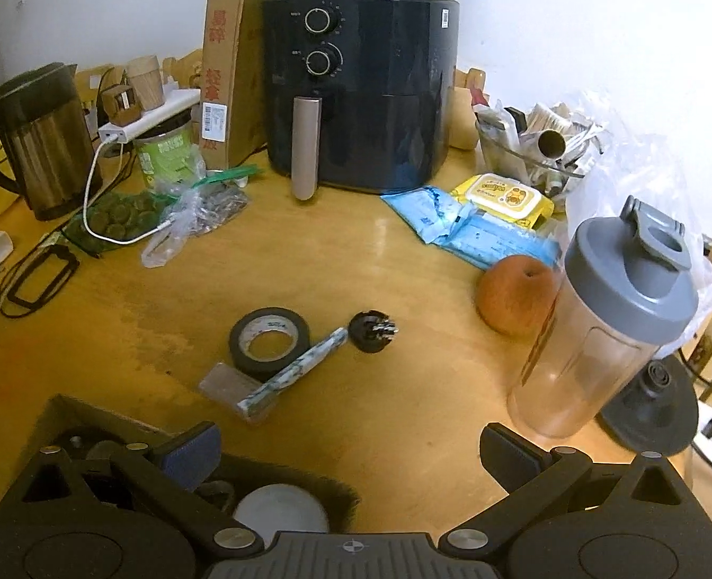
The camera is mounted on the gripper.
How far from the camera would you say the point at (x=457, y=143) is (metres)?
0.683 m

Determine whether the pen at (x=298, y=373) or the point at (x=461, y=290) is closer to the camera.
the pen at (x=298, y=373)

which one closer to camera, the tape roll at (x=269, y=339) or the point at (x=624, y=112)?
the tape roll at (x=269, y=339)

The point at (x=471, y=81) vs the point at (x=506, y=374), which is nearer the lens?
the point at (x=506, y=374)

What's the range from the camera to the point at (x=535, y=216) (metres)?
0.456 m

